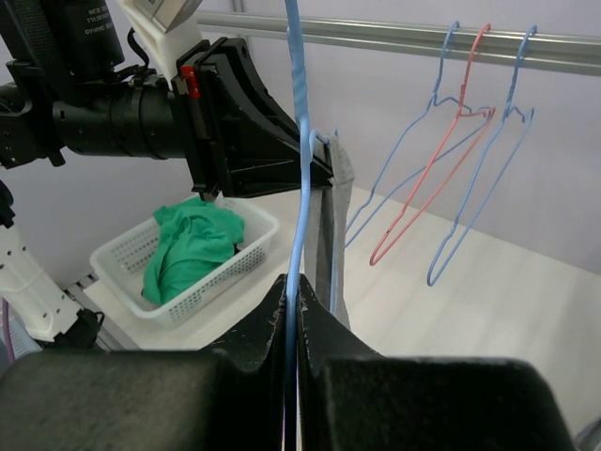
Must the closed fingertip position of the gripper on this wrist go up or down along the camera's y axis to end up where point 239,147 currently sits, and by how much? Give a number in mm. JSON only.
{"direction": "up", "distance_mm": 77}

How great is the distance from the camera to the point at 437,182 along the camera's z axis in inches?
35.51

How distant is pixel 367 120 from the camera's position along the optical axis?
932 mm

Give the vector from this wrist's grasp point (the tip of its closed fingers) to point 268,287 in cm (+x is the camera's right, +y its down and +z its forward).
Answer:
(-6.7, 10.8, 66.4)

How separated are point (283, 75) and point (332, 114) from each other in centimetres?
18.4

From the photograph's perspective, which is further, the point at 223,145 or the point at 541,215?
the point at 541,215

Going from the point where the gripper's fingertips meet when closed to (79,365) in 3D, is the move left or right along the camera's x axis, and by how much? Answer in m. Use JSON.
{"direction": "left", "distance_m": 0.016}

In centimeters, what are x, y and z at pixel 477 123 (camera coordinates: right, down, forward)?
(37.0, -22.0, 76.4)

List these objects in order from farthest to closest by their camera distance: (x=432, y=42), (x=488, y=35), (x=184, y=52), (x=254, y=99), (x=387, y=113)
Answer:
(x=387, y=113) → (x=432, y=42) → (x=488, y=35) → (x=254, y=99) → (x=184, y=52)

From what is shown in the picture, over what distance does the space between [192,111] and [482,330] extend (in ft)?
2.206

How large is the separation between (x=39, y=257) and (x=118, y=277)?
0.195 meters

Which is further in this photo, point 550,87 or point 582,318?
point 582,318

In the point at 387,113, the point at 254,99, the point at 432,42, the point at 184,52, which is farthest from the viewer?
the point at 387,113

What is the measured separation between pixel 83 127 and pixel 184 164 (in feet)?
2.637

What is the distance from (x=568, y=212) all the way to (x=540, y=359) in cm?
30.9

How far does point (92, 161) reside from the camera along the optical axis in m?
0.838

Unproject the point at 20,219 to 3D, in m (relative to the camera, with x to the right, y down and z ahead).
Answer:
(-0.591, -0.020, 0.767)

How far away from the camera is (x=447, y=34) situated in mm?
419

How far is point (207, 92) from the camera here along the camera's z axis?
22.5cm

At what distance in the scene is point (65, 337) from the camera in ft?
1.891

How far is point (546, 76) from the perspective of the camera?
64.4 cm

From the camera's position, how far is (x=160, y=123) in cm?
25.2

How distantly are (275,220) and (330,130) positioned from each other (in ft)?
1.169

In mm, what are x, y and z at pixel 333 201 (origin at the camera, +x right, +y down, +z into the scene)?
(25, -20, 277)

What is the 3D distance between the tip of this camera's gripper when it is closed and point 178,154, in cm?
16.4

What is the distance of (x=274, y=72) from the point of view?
1040mm

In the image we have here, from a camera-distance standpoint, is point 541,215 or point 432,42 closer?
point 432,42
